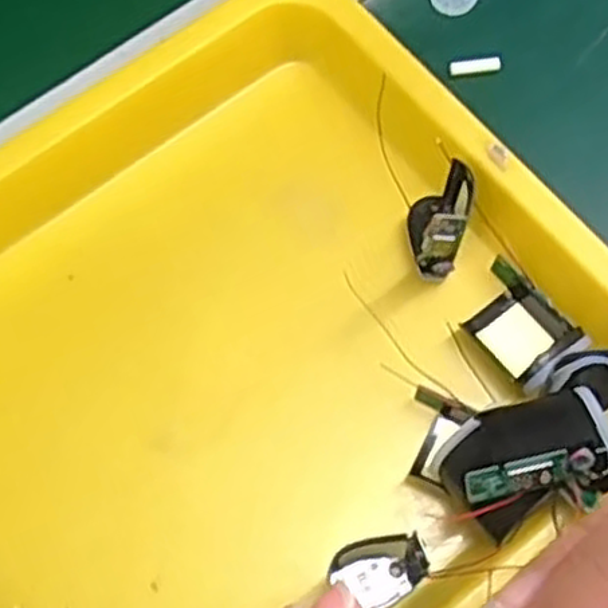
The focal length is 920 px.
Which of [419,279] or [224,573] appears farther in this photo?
[419,279]

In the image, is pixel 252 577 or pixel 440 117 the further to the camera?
pixel 440 117

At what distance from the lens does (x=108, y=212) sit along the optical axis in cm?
39.5

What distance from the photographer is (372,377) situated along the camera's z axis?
0.364 meters

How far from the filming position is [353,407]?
1.188ft

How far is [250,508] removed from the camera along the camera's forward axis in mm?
352

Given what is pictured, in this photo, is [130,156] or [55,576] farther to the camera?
[130,156]

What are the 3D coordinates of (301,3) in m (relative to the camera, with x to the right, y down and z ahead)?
(-0.001, -0.128, 0.397)

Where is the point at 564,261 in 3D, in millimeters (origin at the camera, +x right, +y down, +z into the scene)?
(102, -17, 356)

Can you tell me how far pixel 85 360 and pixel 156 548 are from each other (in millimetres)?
83

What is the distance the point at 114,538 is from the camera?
0.351 metres

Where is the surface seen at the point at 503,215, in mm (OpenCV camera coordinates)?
(80, -36, 366)

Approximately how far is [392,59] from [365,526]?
7.56 inches

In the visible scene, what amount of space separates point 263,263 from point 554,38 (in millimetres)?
176

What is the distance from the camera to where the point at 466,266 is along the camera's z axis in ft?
1.254

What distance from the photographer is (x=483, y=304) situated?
376 mm

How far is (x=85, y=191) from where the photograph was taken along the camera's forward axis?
397 mm

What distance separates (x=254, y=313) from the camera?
38.0 centimetres

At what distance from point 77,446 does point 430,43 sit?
0.240 m

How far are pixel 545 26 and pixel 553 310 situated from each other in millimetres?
149

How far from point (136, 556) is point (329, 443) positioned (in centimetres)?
8.5
